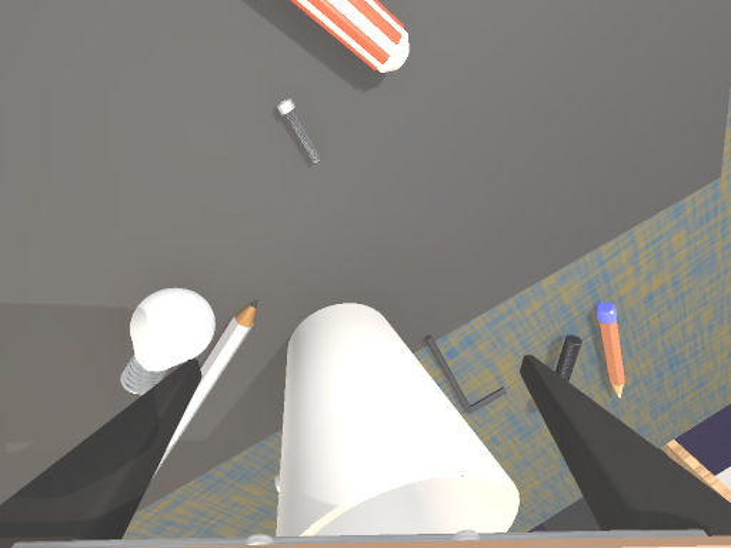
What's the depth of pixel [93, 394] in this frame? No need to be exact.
About 6 inches from the camera.
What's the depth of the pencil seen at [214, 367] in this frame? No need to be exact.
About 5 inches from the camera.
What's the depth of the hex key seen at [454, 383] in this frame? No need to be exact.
About 7 inches from the camera.
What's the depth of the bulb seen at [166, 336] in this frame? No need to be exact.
About 4 inches from the camera.
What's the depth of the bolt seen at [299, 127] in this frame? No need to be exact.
About 4 inches from the camera.
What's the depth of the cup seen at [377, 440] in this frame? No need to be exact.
About 3 inches from the camera.
